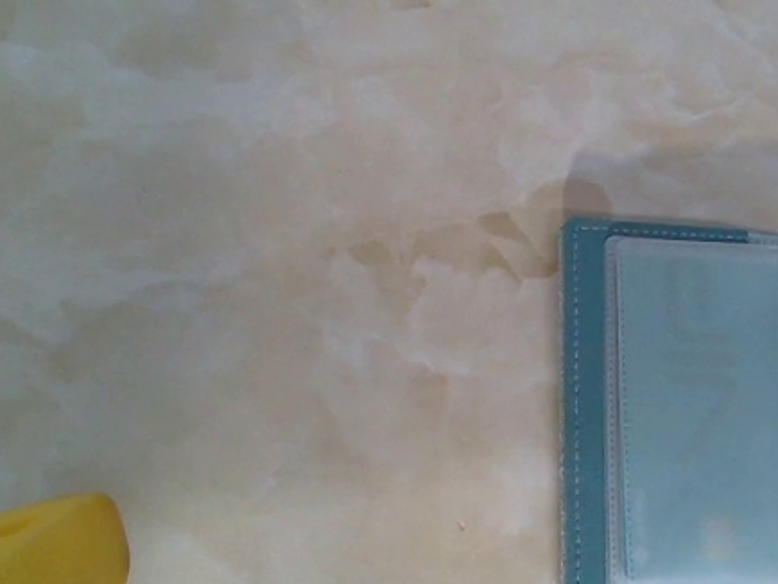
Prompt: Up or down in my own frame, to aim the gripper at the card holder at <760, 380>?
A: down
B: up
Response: A

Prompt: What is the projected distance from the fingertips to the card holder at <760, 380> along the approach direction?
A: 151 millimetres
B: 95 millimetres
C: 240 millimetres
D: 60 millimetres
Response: B

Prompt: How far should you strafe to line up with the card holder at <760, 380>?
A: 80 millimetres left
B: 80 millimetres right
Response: B

